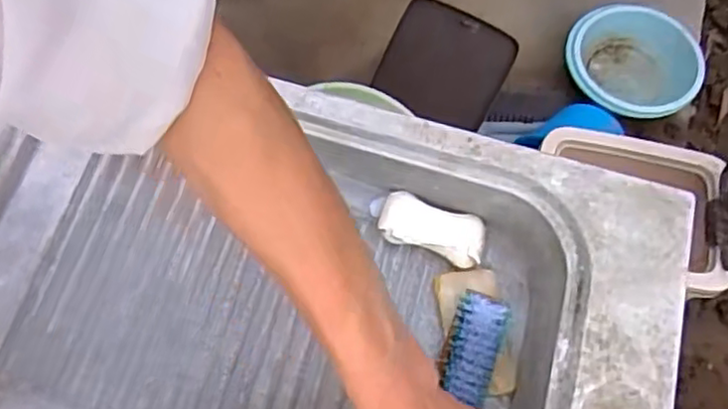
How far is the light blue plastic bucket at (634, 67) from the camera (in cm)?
138.9
